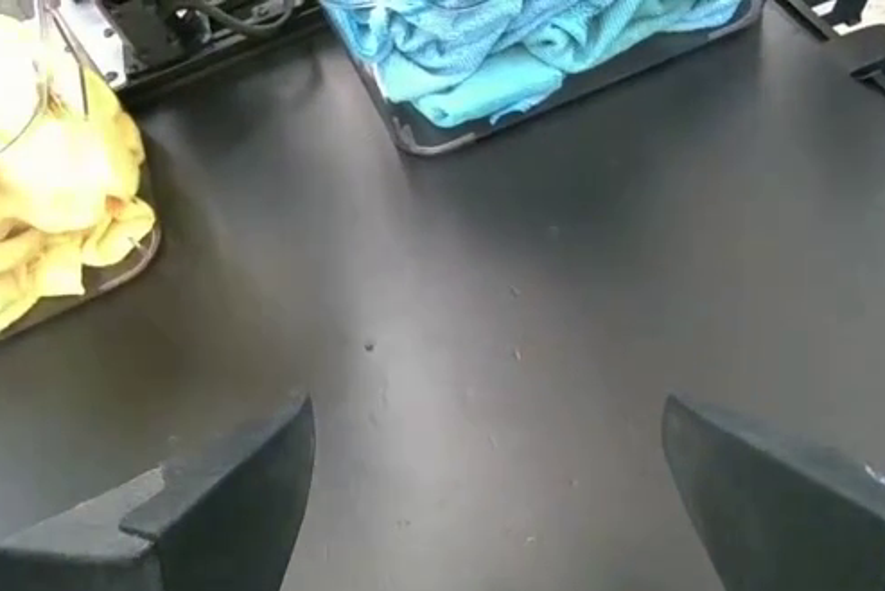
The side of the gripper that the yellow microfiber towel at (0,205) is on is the left.
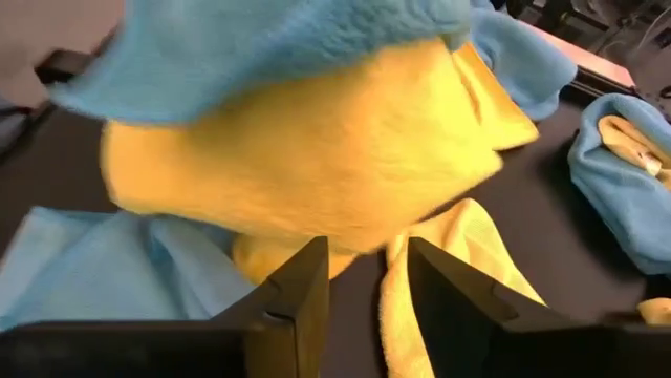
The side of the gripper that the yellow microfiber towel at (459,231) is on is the right.
